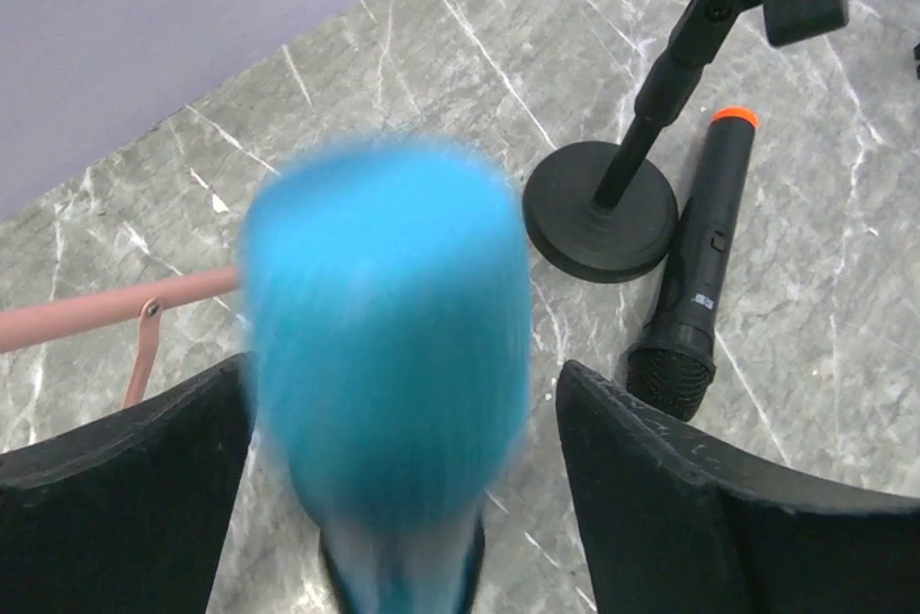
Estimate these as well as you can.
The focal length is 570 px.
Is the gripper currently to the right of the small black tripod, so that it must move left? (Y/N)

N

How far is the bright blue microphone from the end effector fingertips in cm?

3.4

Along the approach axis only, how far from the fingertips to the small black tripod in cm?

21.9

